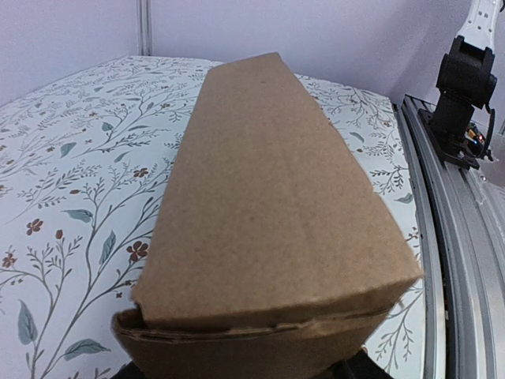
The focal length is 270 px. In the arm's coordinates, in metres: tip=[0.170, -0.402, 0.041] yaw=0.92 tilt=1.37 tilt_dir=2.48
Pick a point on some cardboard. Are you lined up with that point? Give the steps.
Cardboard: at (279, 260)
Going straight down, the gripper lands at: (251, 324)
Error right in the picture: about 0.003 m
Error up in the picture: about -0.005 m, ignoring height (the point only appears above the landing spot because of the viewpoint)
Picture right, in the arm's axes = (cos(yaw), sin(yaw)) = (cos(0.92), sin(0.92)) = (0.606, 0.796)
Picture up, in the arm's axes = (-sin(yaw), cos(yaw)) = (-0.796, 0.606)
Move = error right * picture right + error up * picture up = 0.003 * (0.606, 0.796) + (-0.005) * (-0.796, 0.606) = (0.006, -0.001) m
Target = tip + move = (0.170, -0.402) + (0.006, -0.001) = (0.176, -0.403) m
Distance to move = sqrt(0.006^2 + (-0.001)^2) = 0.006 m
Lined up (within 0.02 m)? 0.006 < 0.02, so yes
